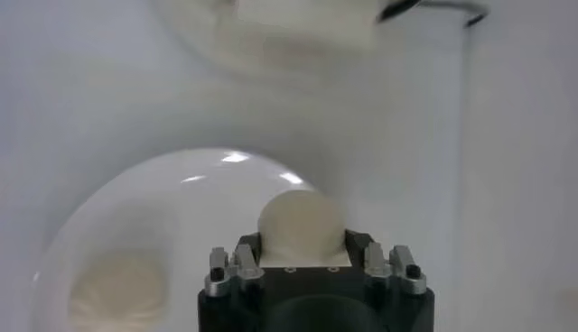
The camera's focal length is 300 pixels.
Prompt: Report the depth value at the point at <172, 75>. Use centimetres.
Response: I'd estimate 31.8 cm.

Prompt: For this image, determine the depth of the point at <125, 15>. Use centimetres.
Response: I'd estimate 30.6 cm.

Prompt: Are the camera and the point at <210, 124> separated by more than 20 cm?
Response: yes

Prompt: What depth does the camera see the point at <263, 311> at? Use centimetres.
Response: Roughly 13.2 cm.

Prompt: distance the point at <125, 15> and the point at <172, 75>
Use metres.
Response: That's roughly 0.075 m.

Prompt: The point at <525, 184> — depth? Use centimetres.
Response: 43.4 cm or so.

